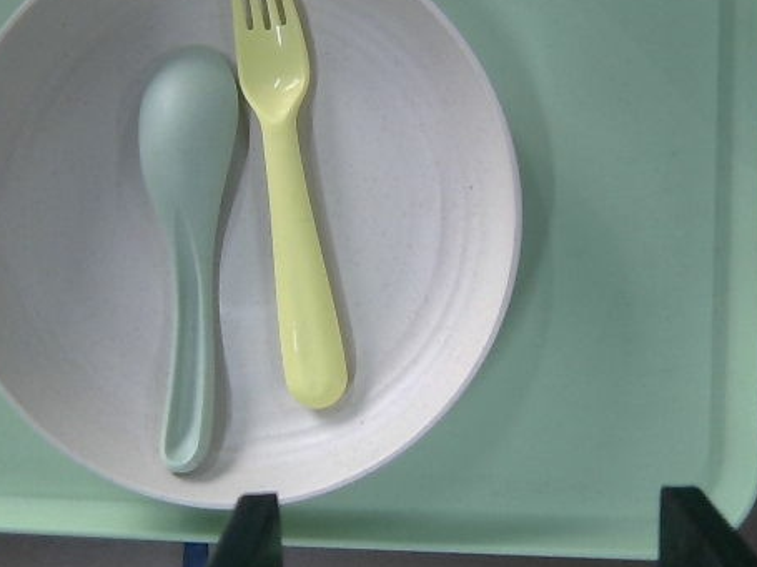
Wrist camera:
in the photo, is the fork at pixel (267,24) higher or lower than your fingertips higher
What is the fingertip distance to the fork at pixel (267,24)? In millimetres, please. approx. 187 mm
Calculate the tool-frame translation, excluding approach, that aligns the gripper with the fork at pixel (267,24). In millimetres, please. left 63 mm, up 123 mm
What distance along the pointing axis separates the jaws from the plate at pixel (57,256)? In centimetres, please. approx. 12.2 cm
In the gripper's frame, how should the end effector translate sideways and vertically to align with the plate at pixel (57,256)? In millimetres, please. left 140 mm, up 40 mm
